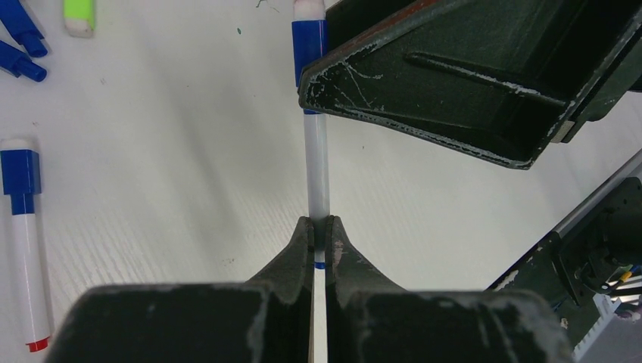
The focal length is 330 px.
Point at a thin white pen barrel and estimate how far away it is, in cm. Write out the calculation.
Pixel: (36, 332)
Opposite edges: (21, 215), (37, 340)
Apparent size = sqrt((37 - 21)^2 + (340 - 215)^2) = 126 px
Actual size: about 6.7 cm
Distance = focal length * actual size / apparent size = 330 * 6.7 / 126 = 17.5 cm
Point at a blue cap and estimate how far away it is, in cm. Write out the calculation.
Pixel: (20, 160)
Opposite edges: (19, 150), (23, 213)
Apparent size = sqrt((23 - 19)^2 + (213 - 150)^2) = 63 px
Actual size: about 3.4 cm
Distance = focal length * actual size / apparent size = 330 * 3.4 / 63 = 17.8 cm
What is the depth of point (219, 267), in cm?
21.6
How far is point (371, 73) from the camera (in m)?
0.101
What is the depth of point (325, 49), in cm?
12.0
